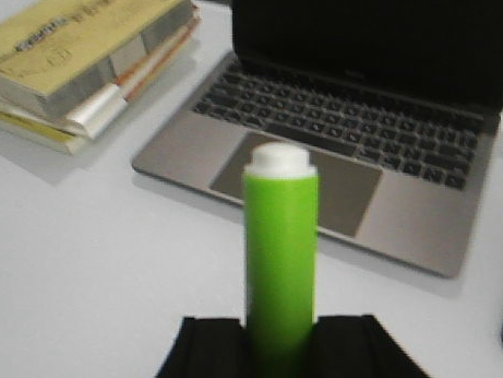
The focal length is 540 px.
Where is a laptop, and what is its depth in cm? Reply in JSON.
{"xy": [374, 66], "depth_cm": 56.2}
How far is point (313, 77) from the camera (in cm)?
58.5
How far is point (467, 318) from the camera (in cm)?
39.8
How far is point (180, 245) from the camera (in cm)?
44.8
